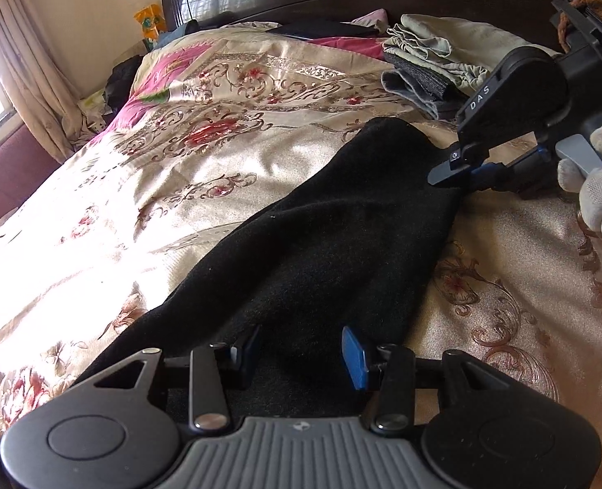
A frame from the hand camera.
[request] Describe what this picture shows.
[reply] A black piece of cloth lies on a bed with a shiny floral cover, with one gripper holding its corner and another gripper in the foreground.
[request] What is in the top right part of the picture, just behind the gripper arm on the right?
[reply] It is a stack of folded cloth or clothes.
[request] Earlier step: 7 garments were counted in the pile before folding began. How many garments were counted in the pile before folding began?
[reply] There were 7 garments counted in the pile.
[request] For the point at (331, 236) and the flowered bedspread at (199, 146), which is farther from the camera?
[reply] The flowered bedspread is the more distant one.
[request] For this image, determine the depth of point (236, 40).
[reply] Looks like 571 millimeters.
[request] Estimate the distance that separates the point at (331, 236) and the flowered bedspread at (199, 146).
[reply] It's about 323 millimeters.
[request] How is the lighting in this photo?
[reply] Bright daylight from the left
